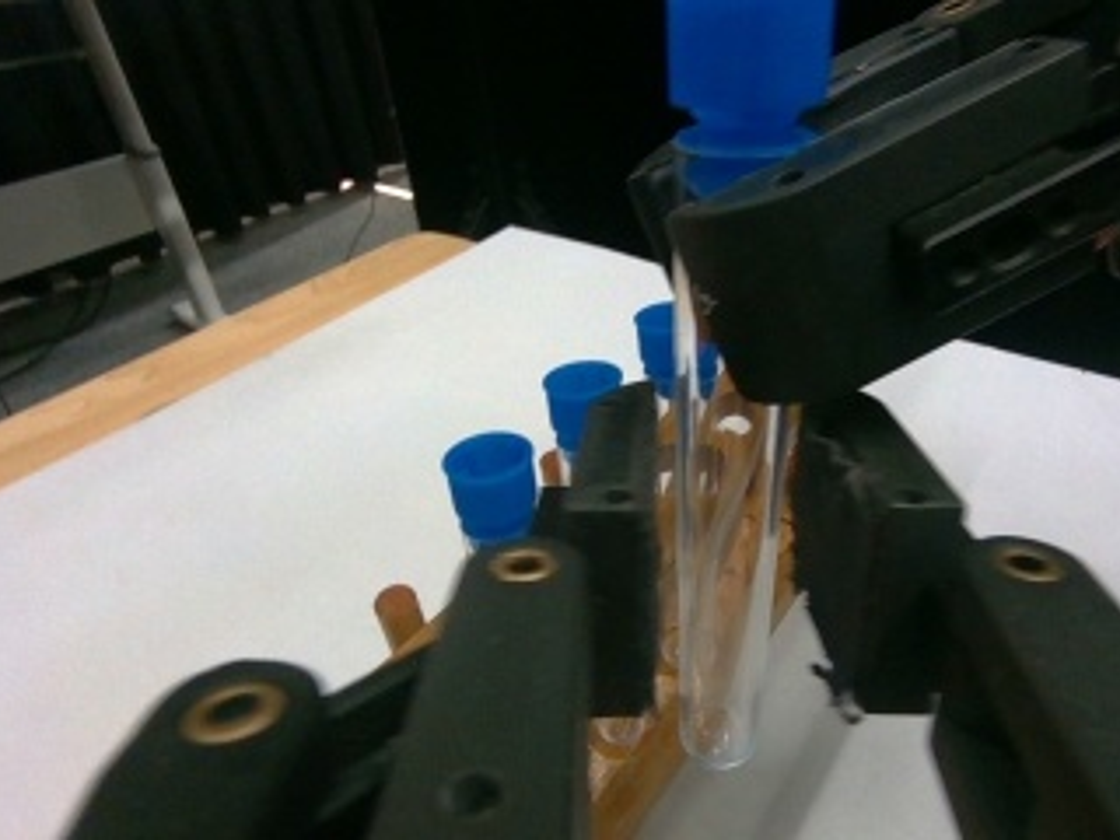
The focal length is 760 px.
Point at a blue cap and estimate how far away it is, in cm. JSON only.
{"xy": [491, 463], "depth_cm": 14.0}
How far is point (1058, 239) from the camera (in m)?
0.076
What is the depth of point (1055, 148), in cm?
7.8
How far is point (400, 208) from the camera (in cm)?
222.3
